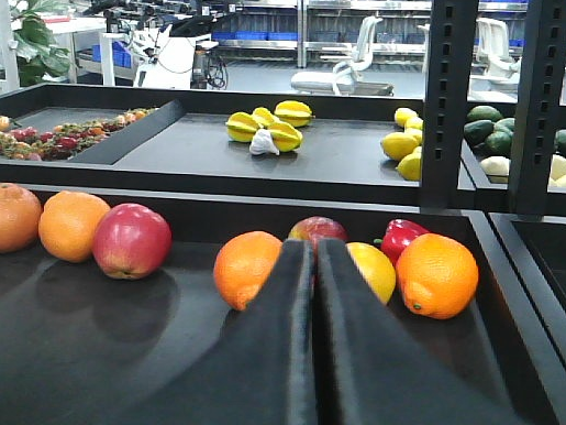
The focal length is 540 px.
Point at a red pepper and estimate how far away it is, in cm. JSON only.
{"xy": [401, 231], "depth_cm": 70.6}
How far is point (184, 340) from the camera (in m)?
0.586
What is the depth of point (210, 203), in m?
0.791
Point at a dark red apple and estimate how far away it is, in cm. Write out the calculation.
Pixel: (133, 237)
Edges: (113, 278), (148, 208)
Size in the image = √((148 − 113)² + (278 − 208)²) = 78 px
Actual size ≈ 9.4 cm
Distance = focal length × actual size ÷ size in the image = 540 × 9.4 ÷ 78 = 65.1 cm
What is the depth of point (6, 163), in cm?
92.6
